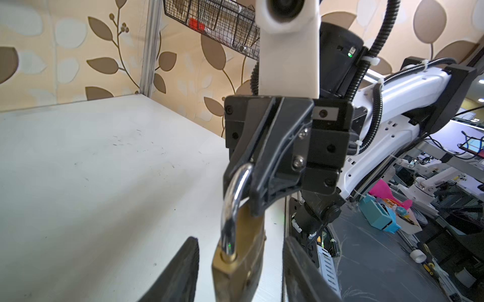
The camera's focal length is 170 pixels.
<question>Robot, is the brass padlock under 3.6 centimeters from your finger tips?</question>
<answer>yes</answer>
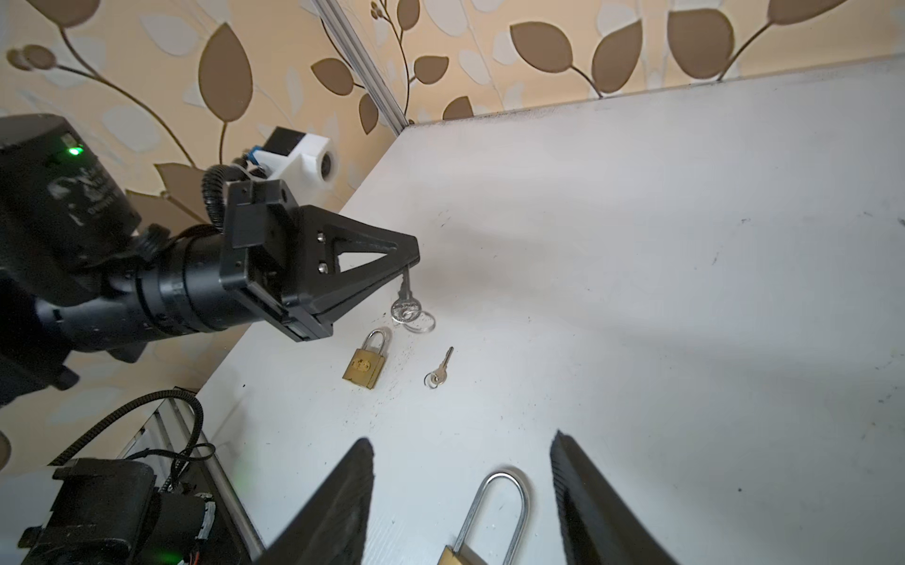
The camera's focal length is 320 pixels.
<question>Robot, is the padlock seen at (366,363) under 63 centimeters from your finger tips?</question>
<answer>yes</answer>
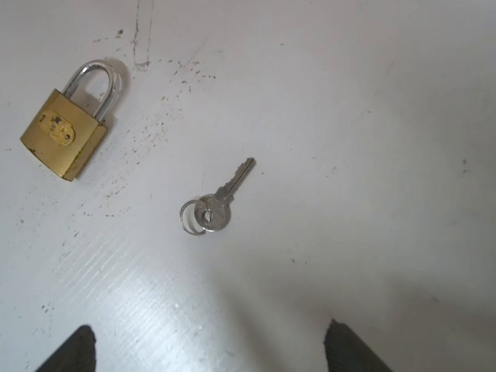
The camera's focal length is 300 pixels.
<question>Robot, is the padlock under 30 centimeters from your finger tips?</question>
<answer>yes</answer>
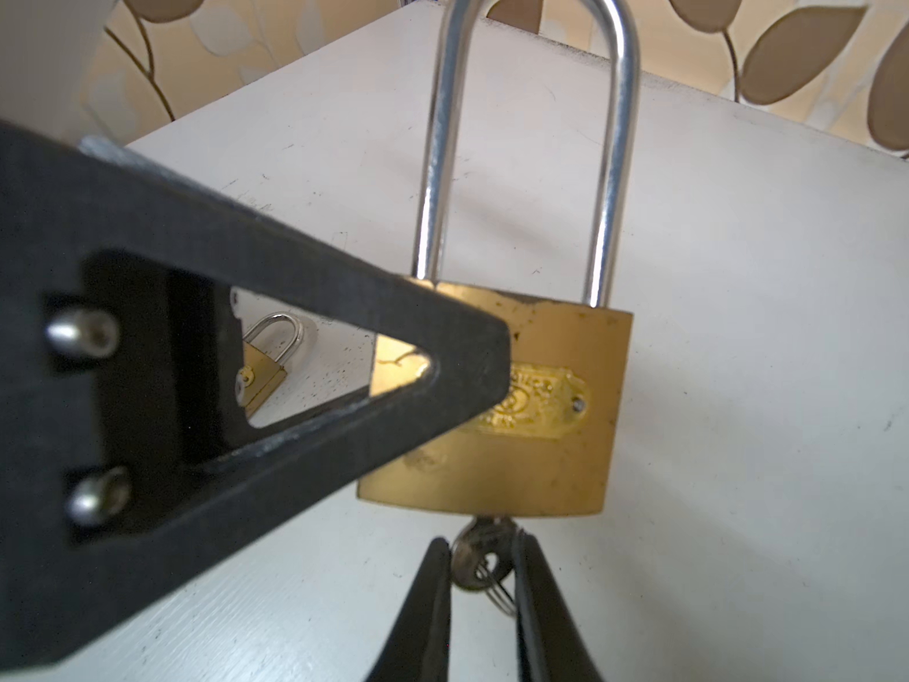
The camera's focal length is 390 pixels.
<question>Robot, is the padlock seen at (524,461) under 5 centimeters from your finger tips?</question>
<answer>yes</answer>
